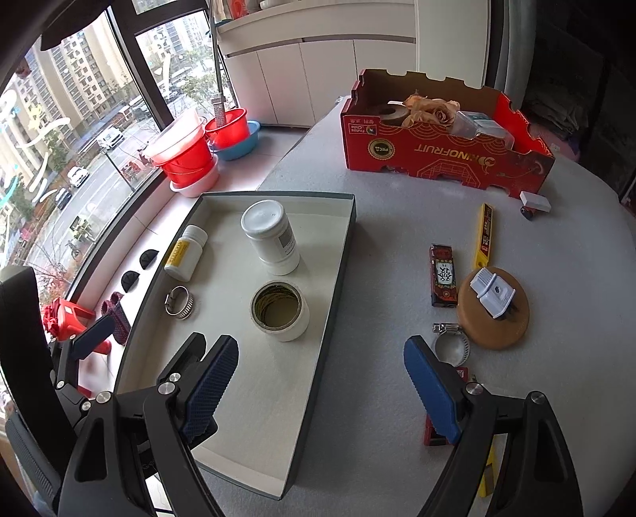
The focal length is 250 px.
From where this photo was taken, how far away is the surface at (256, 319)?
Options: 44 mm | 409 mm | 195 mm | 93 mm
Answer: 195 mm
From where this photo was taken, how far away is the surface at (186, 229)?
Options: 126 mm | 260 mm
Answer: 260 mm
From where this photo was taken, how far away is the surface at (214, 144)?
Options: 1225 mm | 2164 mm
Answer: 1225 mm
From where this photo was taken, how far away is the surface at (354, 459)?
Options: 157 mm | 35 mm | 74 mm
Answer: 157 mm
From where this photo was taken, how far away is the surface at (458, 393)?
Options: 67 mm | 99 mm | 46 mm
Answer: 67 mm
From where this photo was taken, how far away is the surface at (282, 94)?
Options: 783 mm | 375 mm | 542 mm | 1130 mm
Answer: 1130 mm
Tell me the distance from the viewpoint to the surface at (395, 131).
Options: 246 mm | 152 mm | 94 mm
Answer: 246 mm
